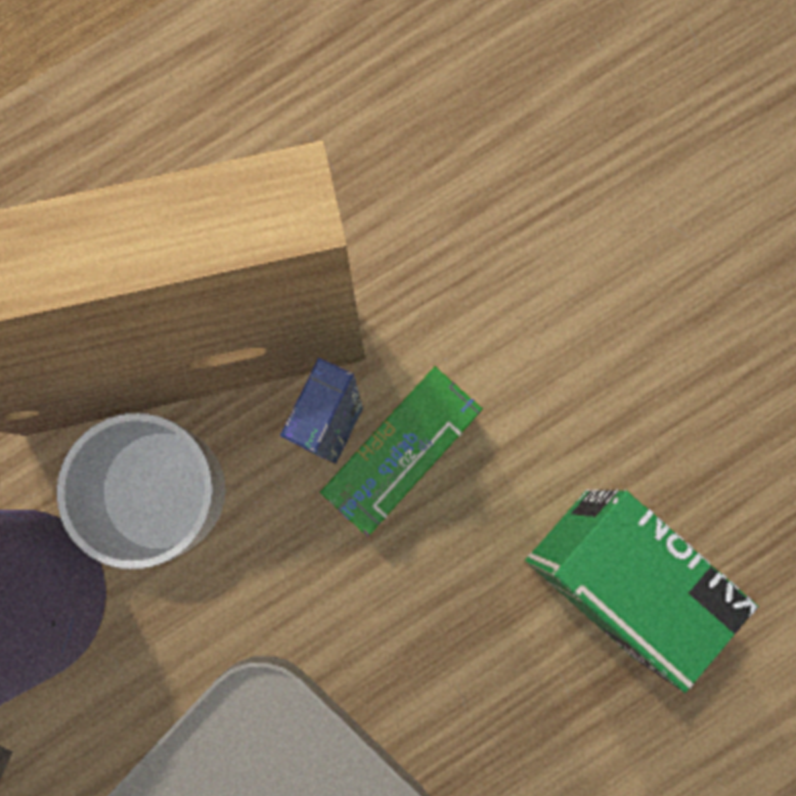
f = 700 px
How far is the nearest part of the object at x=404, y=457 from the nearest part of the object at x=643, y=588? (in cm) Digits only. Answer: 5.8
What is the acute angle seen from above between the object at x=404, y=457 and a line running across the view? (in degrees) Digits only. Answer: 48
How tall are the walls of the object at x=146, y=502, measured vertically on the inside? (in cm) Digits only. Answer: 3.3
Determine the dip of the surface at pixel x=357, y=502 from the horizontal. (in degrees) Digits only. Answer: 0
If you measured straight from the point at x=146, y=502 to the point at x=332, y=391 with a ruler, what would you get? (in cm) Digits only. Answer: 12.7
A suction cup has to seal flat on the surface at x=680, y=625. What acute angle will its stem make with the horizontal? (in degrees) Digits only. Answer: 90
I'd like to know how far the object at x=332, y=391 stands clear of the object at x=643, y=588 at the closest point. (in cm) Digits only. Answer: 9.2
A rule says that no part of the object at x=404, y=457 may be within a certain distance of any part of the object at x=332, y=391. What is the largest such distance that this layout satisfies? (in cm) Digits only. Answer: 0.5
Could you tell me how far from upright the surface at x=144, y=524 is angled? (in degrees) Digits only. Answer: 90
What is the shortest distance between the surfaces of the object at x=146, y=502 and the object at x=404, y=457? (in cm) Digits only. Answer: 4.1
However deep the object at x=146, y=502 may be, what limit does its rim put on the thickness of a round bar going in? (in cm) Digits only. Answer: 5.4
